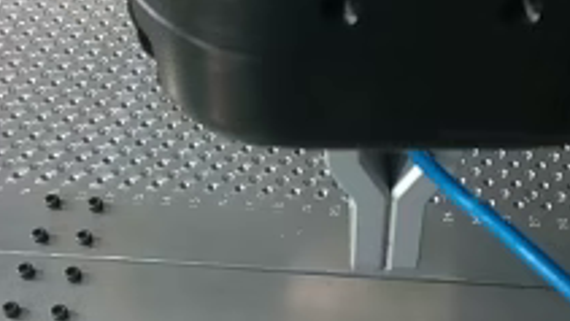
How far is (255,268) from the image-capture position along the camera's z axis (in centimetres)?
54.1

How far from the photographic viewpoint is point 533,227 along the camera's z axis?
1.837 feet

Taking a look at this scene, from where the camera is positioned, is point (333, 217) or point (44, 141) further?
point (44, 141)

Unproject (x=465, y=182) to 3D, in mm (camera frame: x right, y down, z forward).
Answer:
(132, 16, 594)

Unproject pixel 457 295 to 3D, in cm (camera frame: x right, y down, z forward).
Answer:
(11.2, 8.7, 52.3)

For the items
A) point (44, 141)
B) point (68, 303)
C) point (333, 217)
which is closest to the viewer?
point (68, 303)

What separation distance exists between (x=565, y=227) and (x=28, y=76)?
0.43 m

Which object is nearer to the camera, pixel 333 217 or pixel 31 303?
pixel 31 303

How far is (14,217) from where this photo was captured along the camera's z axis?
22.66 inches

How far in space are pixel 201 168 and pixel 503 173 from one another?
222 mm

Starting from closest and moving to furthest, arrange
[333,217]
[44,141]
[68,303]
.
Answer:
[68,303] < [333,217] < [44,141]

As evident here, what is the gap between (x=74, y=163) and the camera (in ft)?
2.00

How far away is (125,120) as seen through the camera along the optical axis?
64.2cm

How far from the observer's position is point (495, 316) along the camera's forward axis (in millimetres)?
510

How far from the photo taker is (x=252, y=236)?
0.56 metres

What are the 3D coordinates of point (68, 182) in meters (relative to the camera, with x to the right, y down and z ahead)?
(-0.155, 0.016, 0.598)

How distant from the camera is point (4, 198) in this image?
0.59 meters

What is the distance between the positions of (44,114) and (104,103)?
0.148 ft

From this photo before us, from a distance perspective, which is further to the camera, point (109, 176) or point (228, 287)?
point (109, 176)

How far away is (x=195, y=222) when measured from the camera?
0.57 meters

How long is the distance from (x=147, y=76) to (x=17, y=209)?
15.8cm

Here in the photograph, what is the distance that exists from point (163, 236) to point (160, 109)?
129mm

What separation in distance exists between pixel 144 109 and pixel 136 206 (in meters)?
0.10
